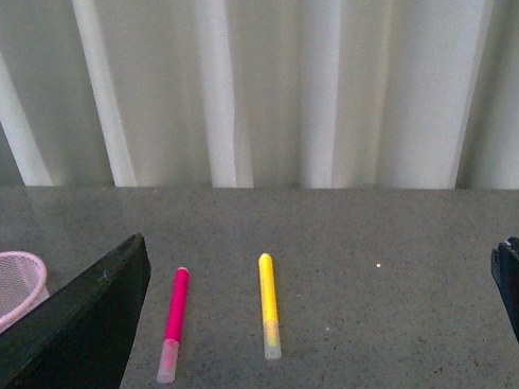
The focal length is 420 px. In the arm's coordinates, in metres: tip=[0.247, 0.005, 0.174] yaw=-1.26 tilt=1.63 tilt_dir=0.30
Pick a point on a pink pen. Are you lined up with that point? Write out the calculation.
Pink pen: at (177, 308)
Where the gripper would land, going straight down: below the image
Gap right in the image ≈ -0.121 m
Gap up in the image ≈ 0.233 m
Image right, in the arm's axes = (cos(yaw), sin(yaw)) = (cos(-1.26), sin(-1.26)) = (0.306, -0.952)
Image up, in the arm's axes = (-sin(yaw), cos(yaw)) = (0.952, 0.306)
Move = gap right × image right + gap up × image up = -0.121 × (0.306, -0.952) + 0.233 × (0.952, 0.306) = (0.185, 0.186) m
Target = tip + move = (0.247, 0.005) + (0.185, 0.186) = (0.432, 0.191) m
Length of the move = √(0.185² + 0.186²) = 0.262 m
Lined up (within 0.02 m)? 0.262 ≥ 0.02, so no
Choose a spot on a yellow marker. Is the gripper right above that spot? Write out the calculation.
Yellow marker: at (269, 303)
Where the gripper would land, going straight down: below the image
Gap right in the image ≈ -0.027 m
Gap up in the image ≈ 0.241 m
Image right, in the arm's axes = (cos(yaw), sin(yaw)) = (cos(-1.26), sin(-1.26)) = (0.306, -0.952)
Image up, in the arm's axes = (-sin(yaw), cos(yaw)) = (0.952, 0.306)
Move = gap right × image right + gap up × image up = -0.027 × (0.306, -0.952) + 0.241 × (0.952, 0.306) = (0.221, 0.099) m
Target = tip + move = (0.247, 0.005) + (0.221, 0.099) = (0.468, 0.104) m
Length of the move = √(0.221² + 0.099²) = 0.242 m
Lined up (within 0.02 m)? 0.242 ≥ 0.02, so no
